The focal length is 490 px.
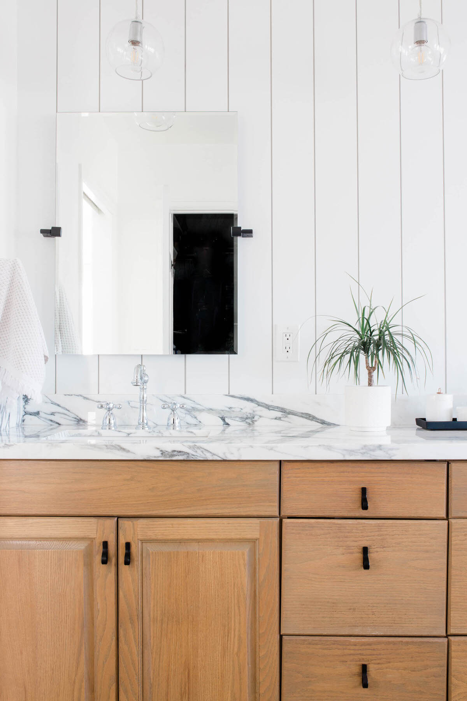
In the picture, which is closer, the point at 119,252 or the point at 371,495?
the point at 371,495

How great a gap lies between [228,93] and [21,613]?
5.54 feet

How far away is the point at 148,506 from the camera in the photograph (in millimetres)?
1204

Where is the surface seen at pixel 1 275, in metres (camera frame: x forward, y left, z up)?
(1.41, 0.67, 0.22)

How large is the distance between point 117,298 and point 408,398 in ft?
3.44

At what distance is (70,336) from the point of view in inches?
66.2

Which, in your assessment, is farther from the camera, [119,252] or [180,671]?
[119,252]

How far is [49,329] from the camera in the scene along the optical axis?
1.70 metres

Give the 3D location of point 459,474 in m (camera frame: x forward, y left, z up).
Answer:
(1.20, -0.55, -0.30)

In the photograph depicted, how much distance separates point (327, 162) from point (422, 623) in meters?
1.41

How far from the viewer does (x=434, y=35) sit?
128 cm

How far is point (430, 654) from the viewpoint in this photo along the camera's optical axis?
3.91 feet

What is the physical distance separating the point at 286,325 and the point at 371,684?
1040 mm

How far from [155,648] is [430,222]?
1.53m

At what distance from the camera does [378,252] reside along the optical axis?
1683mm

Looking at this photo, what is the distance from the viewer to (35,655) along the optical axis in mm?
1202

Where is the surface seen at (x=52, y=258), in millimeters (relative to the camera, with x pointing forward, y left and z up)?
(1702, 630, 319)

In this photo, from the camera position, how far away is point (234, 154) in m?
1.66

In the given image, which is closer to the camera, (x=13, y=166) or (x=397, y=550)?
(x=397, y=550)

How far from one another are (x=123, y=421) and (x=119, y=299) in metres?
0.42

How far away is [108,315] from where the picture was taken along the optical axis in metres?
1.69
